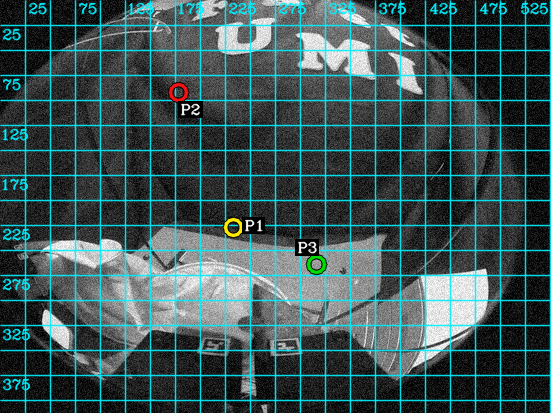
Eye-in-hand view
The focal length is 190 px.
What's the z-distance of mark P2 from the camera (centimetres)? The camera sees mark P2 at a depth of 56.6 cm.
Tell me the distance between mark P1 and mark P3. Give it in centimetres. Going straight from mark P1 to mark P3 covers 54.6 cm.
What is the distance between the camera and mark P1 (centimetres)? As far as I can tell, mark P1 is 106.4 cm from the camera.
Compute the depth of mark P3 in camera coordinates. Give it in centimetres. The image puts mark P3 at a depth of 98.4 cm.
